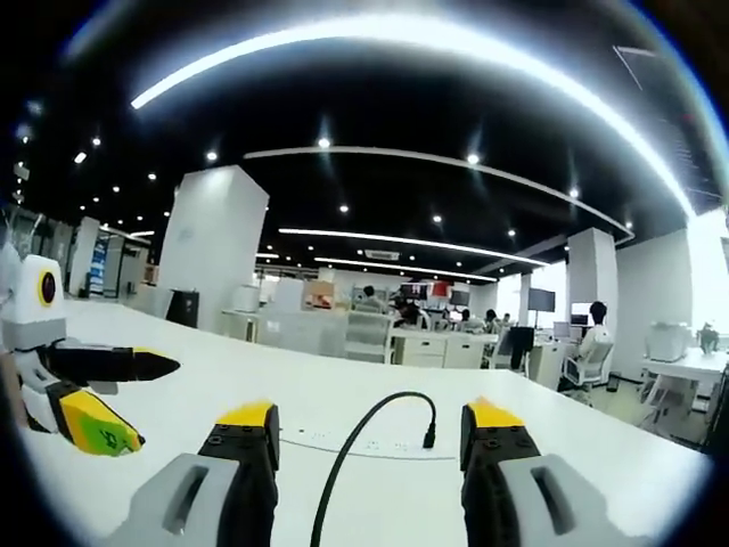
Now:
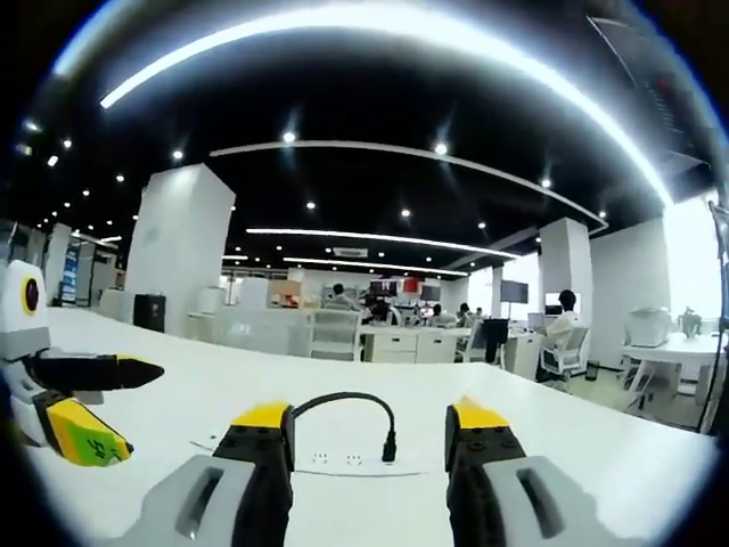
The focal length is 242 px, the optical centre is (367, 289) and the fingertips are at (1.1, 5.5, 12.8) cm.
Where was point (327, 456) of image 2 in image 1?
[378, 444]
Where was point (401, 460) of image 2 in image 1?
[438, 449]
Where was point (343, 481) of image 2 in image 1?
[391, 463]
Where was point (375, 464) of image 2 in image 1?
[417, 450]
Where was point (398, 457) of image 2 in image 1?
[435, 445]
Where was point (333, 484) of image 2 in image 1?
[379, 467]
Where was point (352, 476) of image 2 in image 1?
[400, 459]
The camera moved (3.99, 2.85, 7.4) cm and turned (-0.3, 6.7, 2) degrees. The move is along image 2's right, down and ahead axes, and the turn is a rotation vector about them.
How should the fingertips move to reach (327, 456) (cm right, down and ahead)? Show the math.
Same point in image 1: (378, 444)
Lens distortion: too large to triangulate
Depth by eye ≈ 25.5 cm
Right of the camera ≈ -5.2 cm
Down from the camera ≈ 21.5 cm
From the fingertips = (right, down, depth) - fingertips = (-5.2, 21.5, 25.5) - (1.1, 5.5, 12.8) = (-6.3, 16.0, 12.7) cm
Between the fingers? no
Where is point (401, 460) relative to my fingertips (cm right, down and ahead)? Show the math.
Same point in image 1: (438, 449)
Lens distortion: too large to triangulate
Depth by eye ≈ 25.4 cm
Right of the camera ≈ 4.4 cm
Down from the camera ≈ 22.2 cm
From the fingertips = (right, down, depth) - fingertips = (4.4, 22.2, 25.4) - (1.1, 5.5, 12.8) = (3.3, 16.7, 12.6) cm
Between the fingers? no
